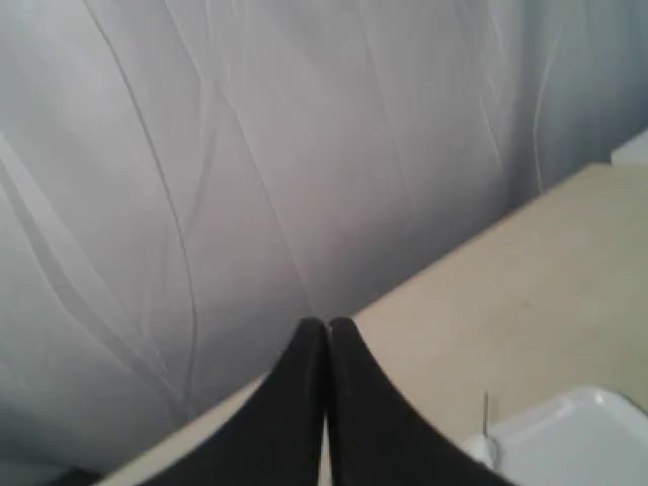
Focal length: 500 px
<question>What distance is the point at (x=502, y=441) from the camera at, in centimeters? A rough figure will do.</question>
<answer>Maybe 48 cm.</answer>
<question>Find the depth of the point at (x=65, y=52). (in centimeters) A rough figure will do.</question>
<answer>Close to 59 cm.</answer>
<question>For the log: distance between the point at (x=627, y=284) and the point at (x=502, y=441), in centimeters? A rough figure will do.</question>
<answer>It's about 30 cm.</answer>
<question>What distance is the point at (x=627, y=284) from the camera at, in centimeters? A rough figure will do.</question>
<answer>Maybe 64 cm.</answer>
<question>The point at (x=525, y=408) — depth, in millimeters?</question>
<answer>Depth: 513 mm.</answer>
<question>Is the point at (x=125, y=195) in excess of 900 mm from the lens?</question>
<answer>No</answer>
